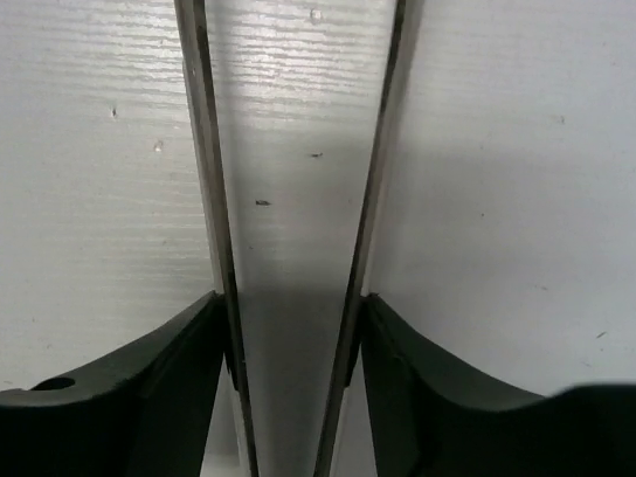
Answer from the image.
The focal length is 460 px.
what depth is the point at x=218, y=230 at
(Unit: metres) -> about 0.144 m
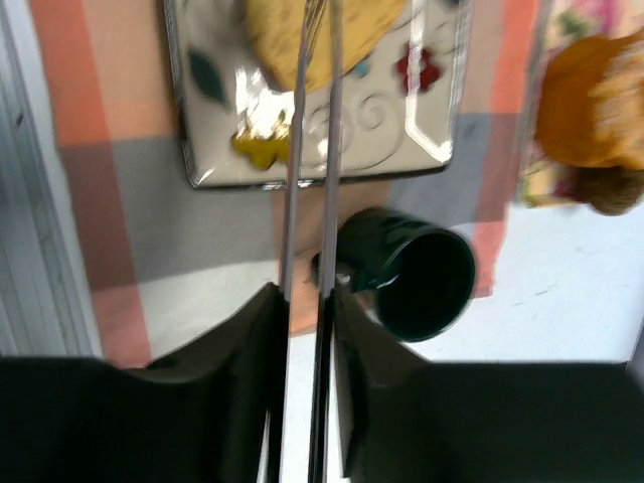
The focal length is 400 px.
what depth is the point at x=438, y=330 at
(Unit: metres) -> about 0.304 m
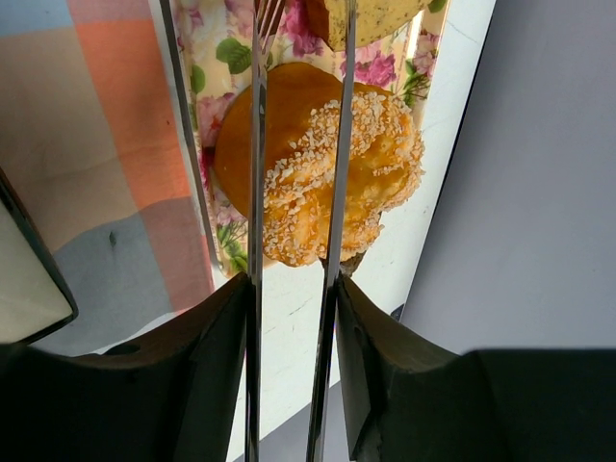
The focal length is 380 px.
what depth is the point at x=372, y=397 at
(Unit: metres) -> about 0.063 m
